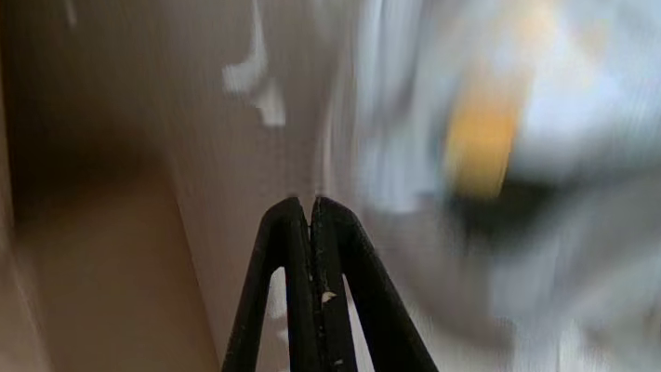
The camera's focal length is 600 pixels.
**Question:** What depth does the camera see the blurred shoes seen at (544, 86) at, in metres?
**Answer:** 0.235 metres

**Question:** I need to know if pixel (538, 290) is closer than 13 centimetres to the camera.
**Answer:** No

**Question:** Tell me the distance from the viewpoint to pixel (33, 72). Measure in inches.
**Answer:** 9.6 inches

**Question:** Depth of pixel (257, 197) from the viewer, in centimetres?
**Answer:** 25.2 centimetres

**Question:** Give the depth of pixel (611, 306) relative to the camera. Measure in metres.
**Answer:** 0.254 metres

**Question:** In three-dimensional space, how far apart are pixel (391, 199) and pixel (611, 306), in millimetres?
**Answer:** 98 millimetres

